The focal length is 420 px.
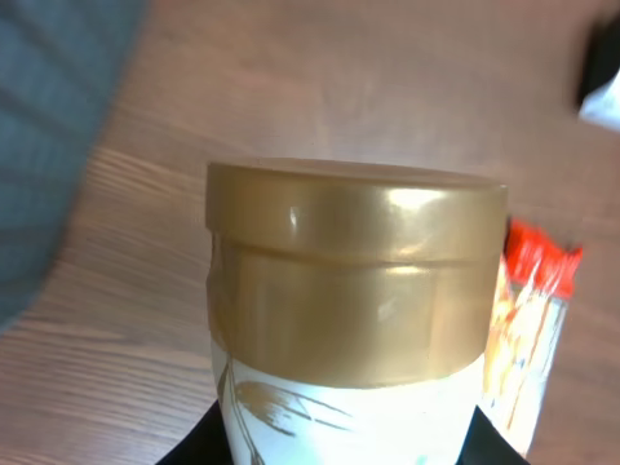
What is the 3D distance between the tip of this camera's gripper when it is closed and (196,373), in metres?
0.35

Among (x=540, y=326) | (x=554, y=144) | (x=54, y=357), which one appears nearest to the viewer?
(x=54, y=357)

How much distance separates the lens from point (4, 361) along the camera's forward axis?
15.15 inches

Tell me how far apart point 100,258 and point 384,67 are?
1.098 feet

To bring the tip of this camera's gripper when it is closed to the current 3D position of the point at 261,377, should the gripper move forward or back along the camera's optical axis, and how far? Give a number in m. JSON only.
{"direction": "back", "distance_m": 0.036}

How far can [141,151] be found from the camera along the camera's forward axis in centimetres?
39.9

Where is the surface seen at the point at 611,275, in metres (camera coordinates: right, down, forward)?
(0.356, 0.051, 0.470)

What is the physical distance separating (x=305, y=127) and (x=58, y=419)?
355 millimetres

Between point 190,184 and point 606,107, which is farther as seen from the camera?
point 606,107

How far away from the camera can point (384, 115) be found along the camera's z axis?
0.43m

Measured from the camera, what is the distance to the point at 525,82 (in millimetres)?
455

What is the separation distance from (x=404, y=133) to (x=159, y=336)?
0.32m

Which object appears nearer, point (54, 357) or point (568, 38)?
point (54, 357)

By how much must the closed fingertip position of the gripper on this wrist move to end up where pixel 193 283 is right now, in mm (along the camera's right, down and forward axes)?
(-115, 15, 311)

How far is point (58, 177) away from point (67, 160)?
1.6cm

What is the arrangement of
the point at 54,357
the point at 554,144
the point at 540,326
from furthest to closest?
the point at 554,144 → the point at 540,326 → the point at 54,357

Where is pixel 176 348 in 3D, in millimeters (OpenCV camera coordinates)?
(-126, 109, 404)

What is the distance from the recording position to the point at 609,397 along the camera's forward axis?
1.541ft

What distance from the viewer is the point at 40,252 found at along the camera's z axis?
0.37m

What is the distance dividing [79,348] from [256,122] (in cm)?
26.6

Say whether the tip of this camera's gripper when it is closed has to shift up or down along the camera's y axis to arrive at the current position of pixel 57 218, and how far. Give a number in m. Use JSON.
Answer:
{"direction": "up", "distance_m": 0.046}

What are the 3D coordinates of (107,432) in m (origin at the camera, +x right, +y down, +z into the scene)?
(-0.186, 0.185, 0.396)

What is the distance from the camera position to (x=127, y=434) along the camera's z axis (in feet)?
1.31

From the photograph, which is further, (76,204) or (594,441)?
(594,441)

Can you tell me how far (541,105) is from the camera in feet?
1.50

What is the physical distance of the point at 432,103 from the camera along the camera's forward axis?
439 millimetres

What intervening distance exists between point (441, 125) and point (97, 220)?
352 mm
